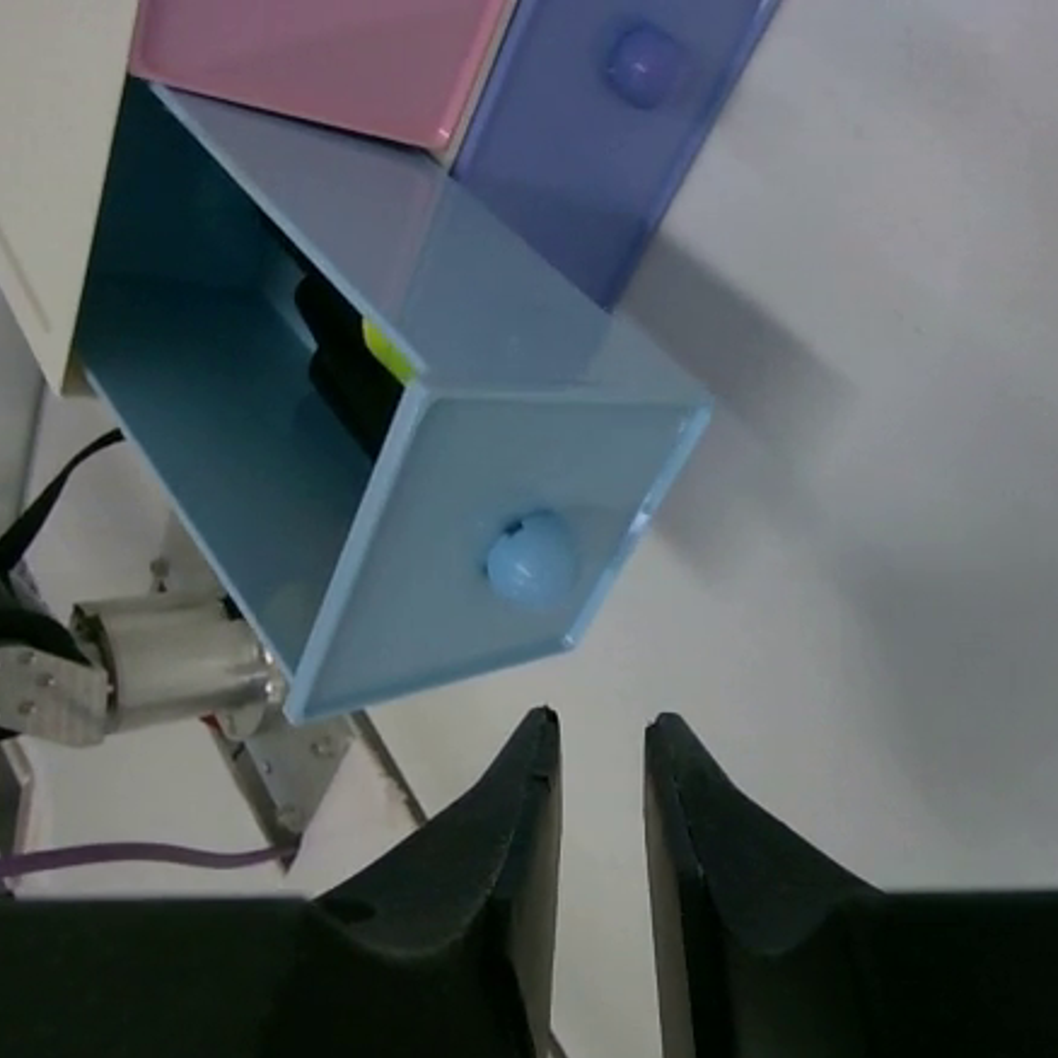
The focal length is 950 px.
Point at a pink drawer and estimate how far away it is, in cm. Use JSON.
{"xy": [387, 71], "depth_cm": 21.3}
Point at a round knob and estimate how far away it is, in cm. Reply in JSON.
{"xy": [532, 566], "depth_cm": 18.4}
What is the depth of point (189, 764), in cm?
58.0
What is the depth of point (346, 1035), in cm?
3.9
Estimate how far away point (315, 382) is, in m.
0.264
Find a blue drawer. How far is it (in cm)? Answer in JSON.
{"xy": [455, 554], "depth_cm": 17.8}
